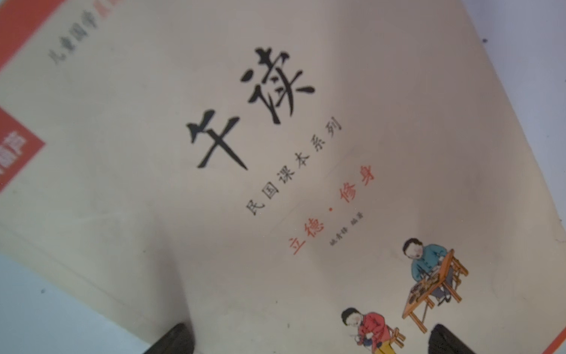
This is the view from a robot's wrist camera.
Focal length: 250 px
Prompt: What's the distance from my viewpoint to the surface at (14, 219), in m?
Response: 0.08m.

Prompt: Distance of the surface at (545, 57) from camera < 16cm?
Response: Yes

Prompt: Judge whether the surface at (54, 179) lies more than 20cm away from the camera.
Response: No

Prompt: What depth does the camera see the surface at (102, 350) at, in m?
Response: That's 0.09m.

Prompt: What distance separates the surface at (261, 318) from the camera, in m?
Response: It's roughly 0.09m from the lens.

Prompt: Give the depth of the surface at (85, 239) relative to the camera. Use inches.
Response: 3in or so.

